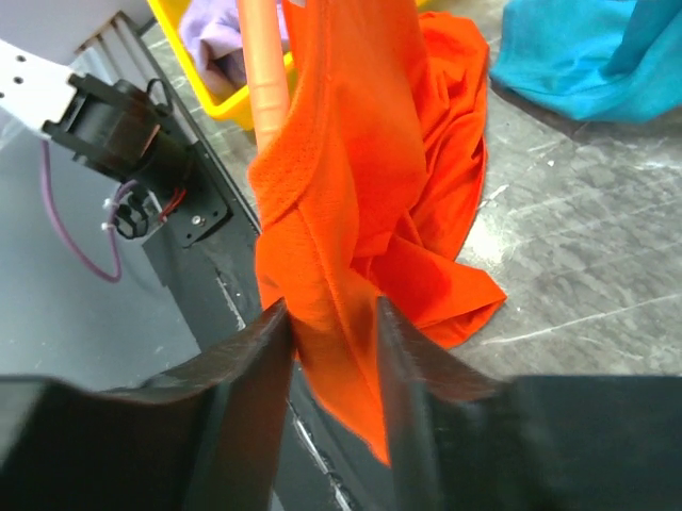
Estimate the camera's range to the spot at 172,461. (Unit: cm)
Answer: 5.6
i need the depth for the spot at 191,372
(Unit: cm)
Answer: 8.1
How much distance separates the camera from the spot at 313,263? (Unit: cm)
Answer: 12.6
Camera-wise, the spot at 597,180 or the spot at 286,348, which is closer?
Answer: spot at 286,348
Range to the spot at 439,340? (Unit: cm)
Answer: 36.4
